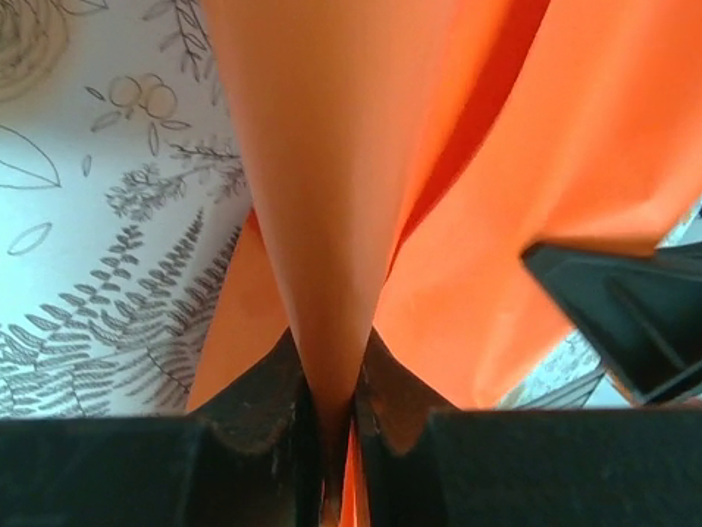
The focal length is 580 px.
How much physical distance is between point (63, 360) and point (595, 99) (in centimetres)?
21.0

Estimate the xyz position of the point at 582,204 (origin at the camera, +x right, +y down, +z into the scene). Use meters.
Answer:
(0.098, -0.025, 0.247)

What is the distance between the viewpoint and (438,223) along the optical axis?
0.226 meters

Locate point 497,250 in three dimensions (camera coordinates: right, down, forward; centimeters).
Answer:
(6.4, -0.6, 25.4)

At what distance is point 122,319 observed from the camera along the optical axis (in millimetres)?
184

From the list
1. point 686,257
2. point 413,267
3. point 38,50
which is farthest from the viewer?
point 686,257

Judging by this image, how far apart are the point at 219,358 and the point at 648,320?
18.4 centimetres

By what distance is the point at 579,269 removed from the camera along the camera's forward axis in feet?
0.844

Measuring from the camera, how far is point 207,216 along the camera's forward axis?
0.184m

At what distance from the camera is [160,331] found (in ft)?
0.649

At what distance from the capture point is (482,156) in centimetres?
21.6

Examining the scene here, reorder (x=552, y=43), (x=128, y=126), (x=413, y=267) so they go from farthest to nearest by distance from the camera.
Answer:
(x=413, y=267), (x=552, y=43), (x=128, y=126)

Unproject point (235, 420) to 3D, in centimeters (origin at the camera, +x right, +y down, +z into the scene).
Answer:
(-1.6, 2.2, 8.0)

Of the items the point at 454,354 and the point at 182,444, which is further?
the point at 454,354

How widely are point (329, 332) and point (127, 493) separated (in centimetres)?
7.1

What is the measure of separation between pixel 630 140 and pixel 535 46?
0.066m

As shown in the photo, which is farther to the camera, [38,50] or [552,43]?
[552,43]

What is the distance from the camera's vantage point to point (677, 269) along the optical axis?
24.6cm

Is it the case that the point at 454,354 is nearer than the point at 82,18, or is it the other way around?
the point at 82,18

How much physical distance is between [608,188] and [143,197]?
0.186 meters

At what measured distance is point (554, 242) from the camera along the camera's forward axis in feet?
0.849

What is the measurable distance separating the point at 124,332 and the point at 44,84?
0.087 meters

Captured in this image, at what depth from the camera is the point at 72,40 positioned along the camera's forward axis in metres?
0.129
